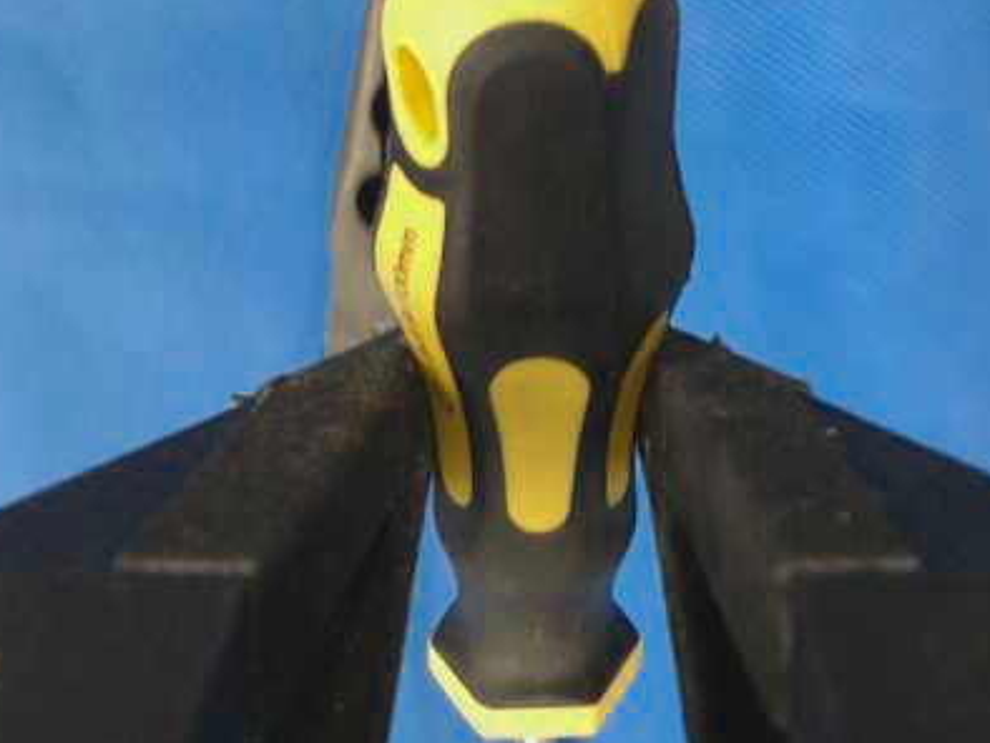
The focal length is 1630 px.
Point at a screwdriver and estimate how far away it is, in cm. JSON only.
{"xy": [533, 232], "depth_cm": 11.8}
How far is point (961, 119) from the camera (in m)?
0.252
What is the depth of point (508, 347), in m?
0.124
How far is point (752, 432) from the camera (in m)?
0.118
